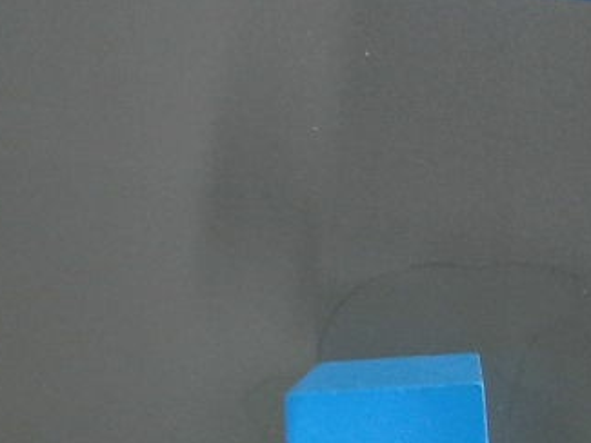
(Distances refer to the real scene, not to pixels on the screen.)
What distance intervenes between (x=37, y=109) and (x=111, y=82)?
26 millimetres

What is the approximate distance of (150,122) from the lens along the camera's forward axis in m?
0.275

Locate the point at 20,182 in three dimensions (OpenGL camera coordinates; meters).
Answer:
(-0.087, 0.013, -0.283)

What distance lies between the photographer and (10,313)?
0.930 feet

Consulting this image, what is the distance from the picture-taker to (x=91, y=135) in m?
0.279

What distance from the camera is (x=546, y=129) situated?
0.252 m

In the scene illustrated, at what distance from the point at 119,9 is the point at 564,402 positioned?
188mm

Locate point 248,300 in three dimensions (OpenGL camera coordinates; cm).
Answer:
(-1.4, -2.5, -27.0)

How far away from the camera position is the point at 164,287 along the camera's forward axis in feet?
0.901

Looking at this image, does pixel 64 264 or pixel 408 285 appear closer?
pixel 408 285

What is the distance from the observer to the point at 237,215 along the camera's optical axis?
270mm

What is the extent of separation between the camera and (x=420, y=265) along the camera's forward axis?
0.259m

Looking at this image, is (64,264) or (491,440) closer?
(491,440)

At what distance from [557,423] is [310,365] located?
78 millimetres

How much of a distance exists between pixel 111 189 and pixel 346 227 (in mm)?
76

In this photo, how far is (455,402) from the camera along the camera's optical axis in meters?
0.208

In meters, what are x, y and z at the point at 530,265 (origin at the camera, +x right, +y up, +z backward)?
(0.072, -0.014, -0.253)

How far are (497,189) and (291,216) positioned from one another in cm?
6.5

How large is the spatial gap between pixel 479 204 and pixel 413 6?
66 millimetres

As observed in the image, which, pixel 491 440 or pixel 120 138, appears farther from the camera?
pixel 120 138

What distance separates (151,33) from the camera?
27.5 centimetres
